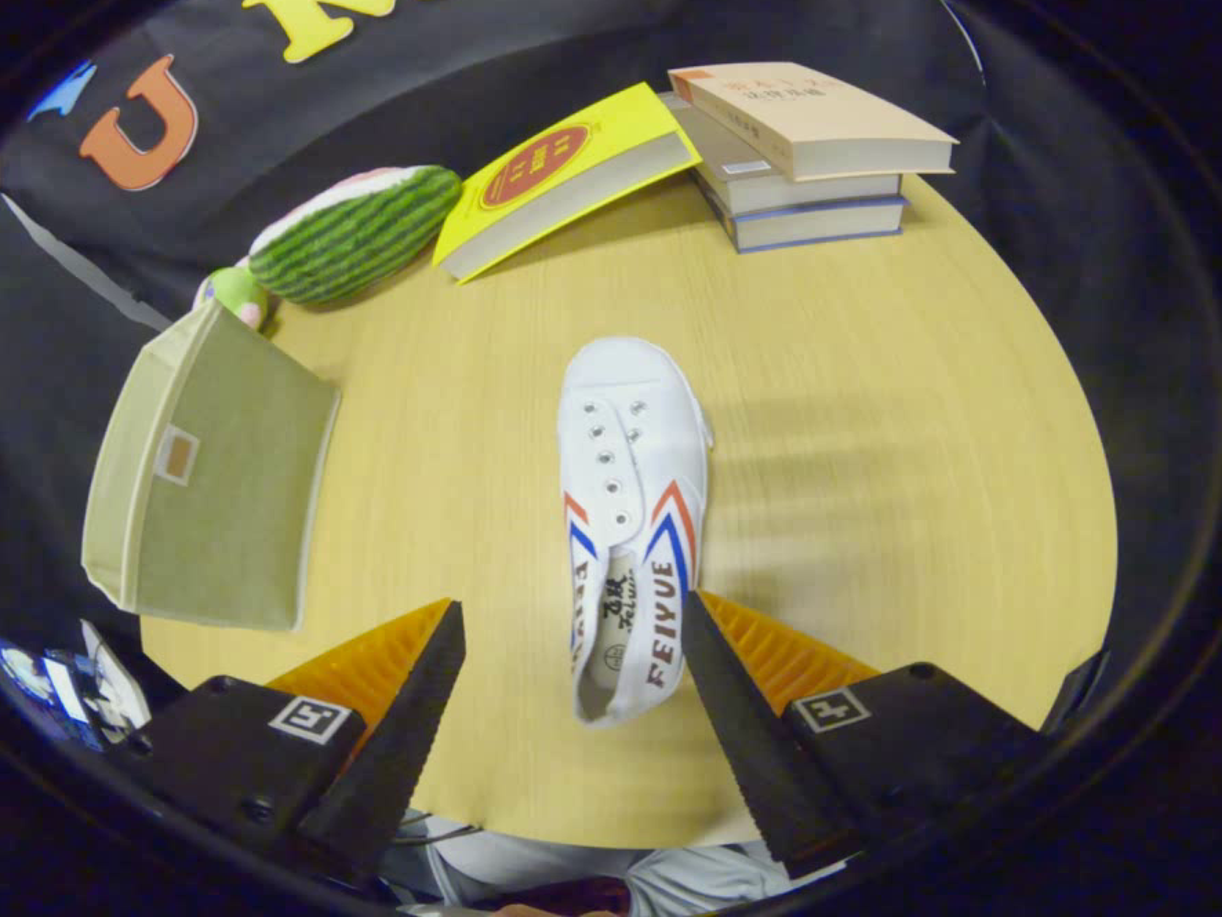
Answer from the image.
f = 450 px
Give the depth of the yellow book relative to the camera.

~12.4 inches

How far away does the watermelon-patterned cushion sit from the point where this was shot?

~15.6 inches

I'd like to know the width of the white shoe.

~2.7 inches

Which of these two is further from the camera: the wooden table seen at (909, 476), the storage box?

the storage box

